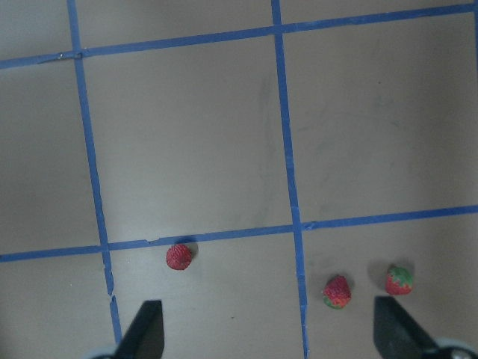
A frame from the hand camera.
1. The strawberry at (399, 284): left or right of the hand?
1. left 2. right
2
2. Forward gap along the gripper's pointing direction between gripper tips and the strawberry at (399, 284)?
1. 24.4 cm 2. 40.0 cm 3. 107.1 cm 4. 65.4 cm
1
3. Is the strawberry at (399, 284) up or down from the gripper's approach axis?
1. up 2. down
2
